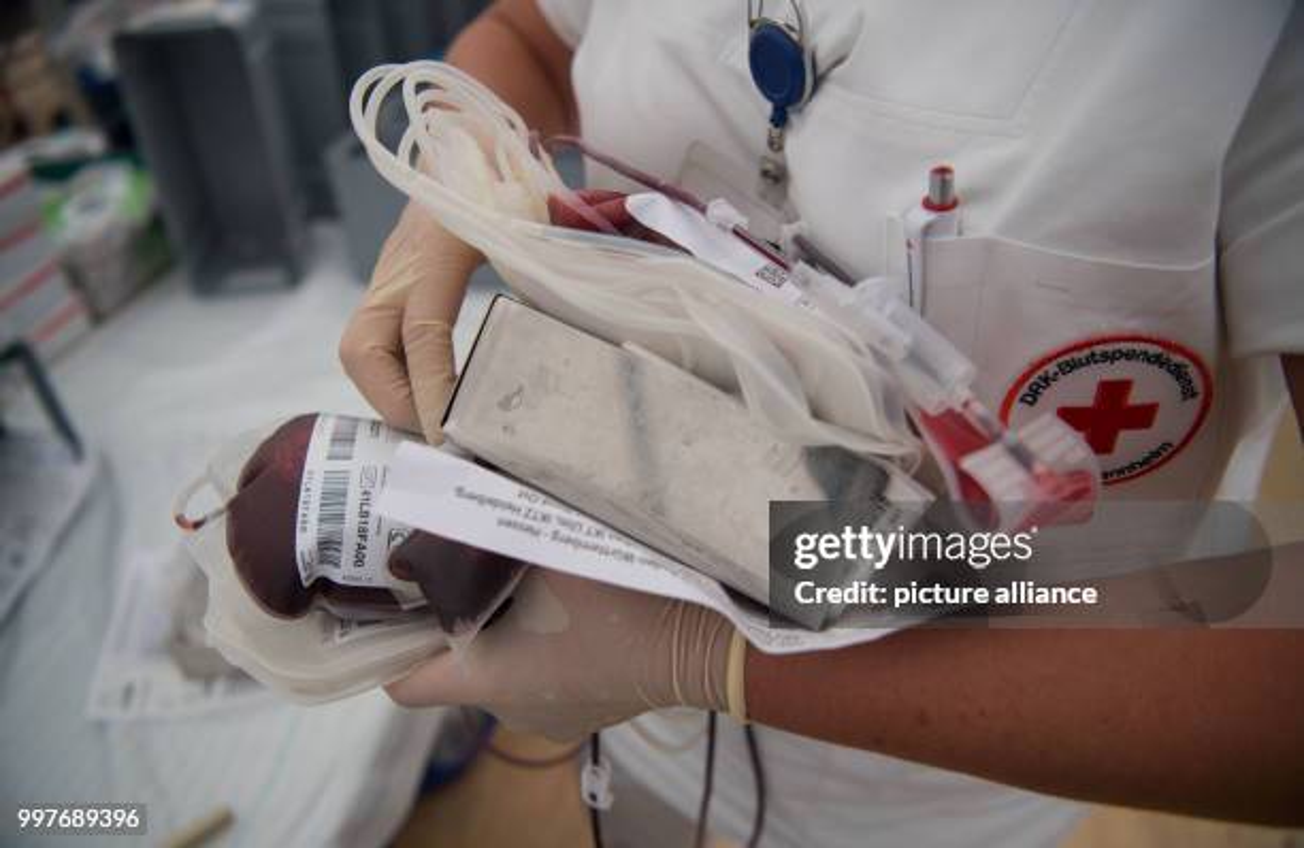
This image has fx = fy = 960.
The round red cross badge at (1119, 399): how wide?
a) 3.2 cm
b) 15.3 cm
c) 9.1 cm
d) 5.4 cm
c) 9.1 cm

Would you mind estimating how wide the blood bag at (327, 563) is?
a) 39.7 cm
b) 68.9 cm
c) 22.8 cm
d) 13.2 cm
d) 13.2 cm

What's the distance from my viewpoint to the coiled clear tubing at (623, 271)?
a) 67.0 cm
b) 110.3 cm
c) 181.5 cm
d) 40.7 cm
d) 40.7 cm

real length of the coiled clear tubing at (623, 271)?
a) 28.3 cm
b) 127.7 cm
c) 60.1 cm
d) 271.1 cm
a) 28.3 cm

